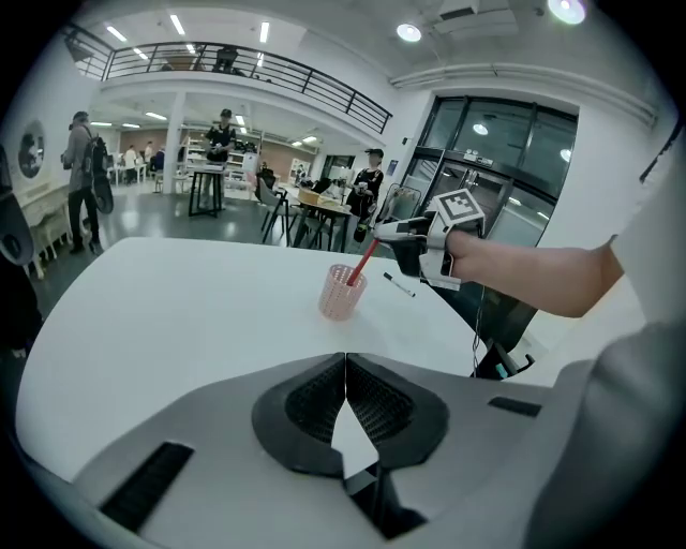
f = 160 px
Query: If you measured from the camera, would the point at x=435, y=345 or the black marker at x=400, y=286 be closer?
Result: The point at x=435, y=345.
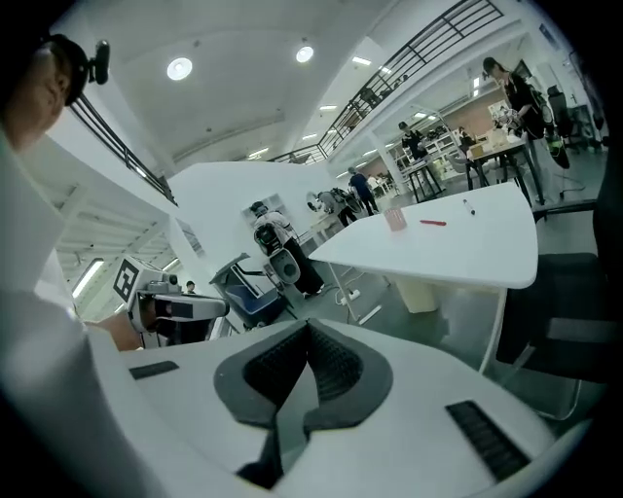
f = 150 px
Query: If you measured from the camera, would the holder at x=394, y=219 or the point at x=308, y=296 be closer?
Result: The holder at x=394, y=219.
